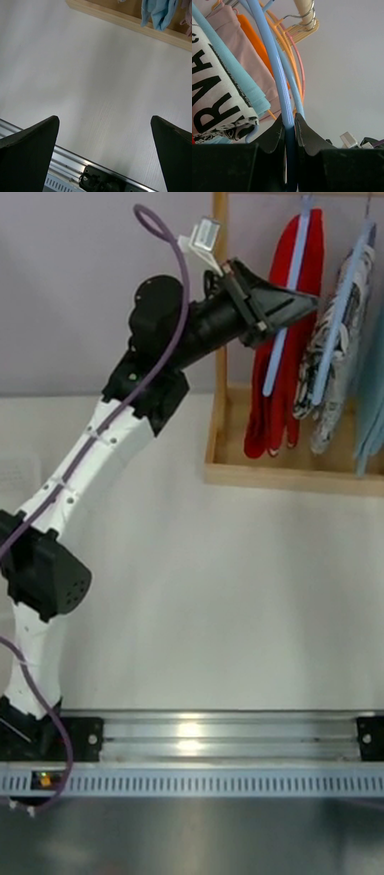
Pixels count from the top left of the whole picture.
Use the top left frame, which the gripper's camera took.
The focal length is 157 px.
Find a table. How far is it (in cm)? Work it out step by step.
Position in the image: (104, 118)
Endpoints: (76, 153), (125, 28)
Span in the image = sqrt((125 - 76)**2 + (153 - 28)**2) = 134 px
Real span ~ 42.3 cm
Distance = focal length * real span / span in the image = 157 * 42.3 / 134 = 49.6 cm
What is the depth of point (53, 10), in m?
0.549
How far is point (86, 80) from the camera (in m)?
0.505
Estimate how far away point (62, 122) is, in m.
0.510
